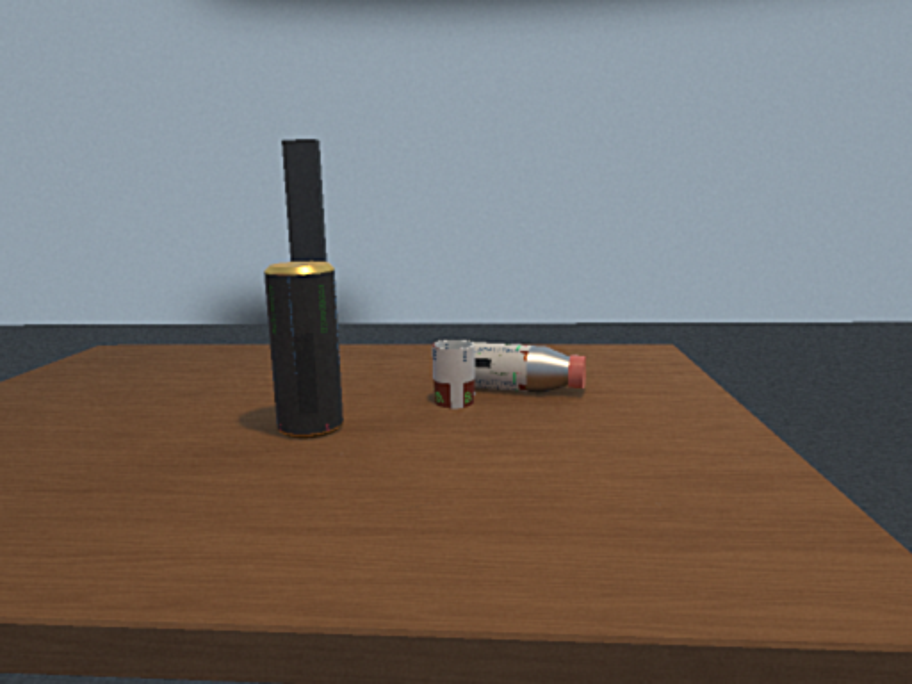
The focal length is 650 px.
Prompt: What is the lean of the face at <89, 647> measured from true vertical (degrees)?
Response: 0°

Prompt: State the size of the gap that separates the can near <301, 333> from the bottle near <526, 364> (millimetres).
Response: 122 millimeters

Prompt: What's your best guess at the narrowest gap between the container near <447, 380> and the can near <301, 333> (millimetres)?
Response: 87 millimeters

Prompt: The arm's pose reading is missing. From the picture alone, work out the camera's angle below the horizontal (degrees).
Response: 13°

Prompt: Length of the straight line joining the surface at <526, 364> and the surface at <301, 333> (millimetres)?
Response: 213 millimeters

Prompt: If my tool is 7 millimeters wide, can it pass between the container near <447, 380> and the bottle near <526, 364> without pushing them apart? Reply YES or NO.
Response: YES

